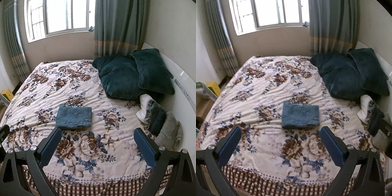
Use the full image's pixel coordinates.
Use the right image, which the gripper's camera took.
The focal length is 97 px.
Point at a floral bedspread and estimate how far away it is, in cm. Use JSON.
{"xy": [263, 89], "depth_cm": 97.5}
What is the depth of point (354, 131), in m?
0.55
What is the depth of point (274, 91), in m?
0.93
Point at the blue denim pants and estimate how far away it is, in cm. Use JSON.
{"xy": [300, 115], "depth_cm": 69.8}
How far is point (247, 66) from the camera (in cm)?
139.3
